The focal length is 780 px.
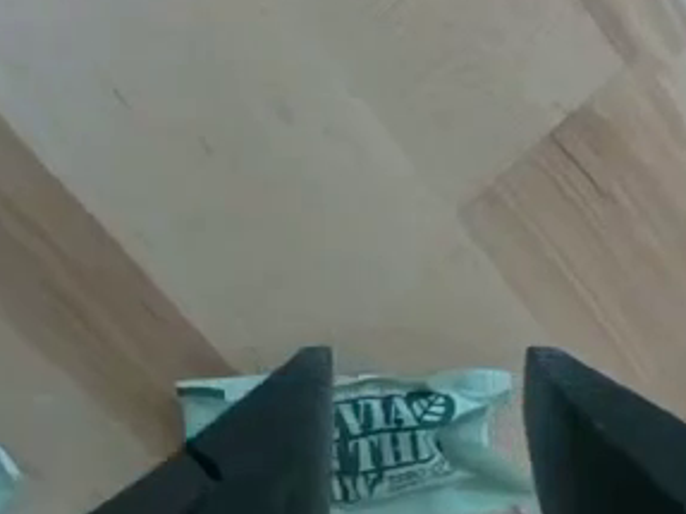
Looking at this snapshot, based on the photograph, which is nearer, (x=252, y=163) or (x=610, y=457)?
(x=610, y=457)

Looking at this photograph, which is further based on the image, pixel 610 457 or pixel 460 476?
pixel 460 476

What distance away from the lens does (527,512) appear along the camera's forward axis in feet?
0.447

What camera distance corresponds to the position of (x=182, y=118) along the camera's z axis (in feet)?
0.398

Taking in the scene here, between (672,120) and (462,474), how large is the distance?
0.236 ft

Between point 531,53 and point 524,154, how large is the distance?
17 mm

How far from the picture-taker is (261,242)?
12.5 cm

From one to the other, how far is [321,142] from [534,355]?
0.048m

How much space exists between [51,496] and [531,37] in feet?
0.352

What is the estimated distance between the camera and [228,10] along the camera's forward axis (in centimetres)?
12.1

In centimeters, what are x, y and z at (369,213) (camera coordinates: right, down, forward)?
(0.4, -0.7, 12.7)

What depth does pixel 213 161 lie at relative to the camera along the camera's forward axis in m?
0.123

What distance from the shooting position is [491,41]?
0.128 meters

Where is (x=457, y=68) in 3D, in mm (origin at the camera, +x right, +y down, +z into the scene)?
(19, -31, 128)

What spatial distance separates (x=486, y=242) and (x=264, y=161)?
3.9 centimetres

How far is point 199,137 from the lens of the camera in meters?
0.122

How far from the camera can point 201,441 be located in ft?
0.256

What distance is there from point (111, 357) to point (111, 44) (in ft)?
0.157

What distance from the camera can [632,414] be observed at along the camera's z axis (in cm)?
8.1

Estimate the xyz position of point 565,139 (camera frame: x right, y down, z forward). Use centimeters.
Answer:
(3.8, -2.0, 13.2)
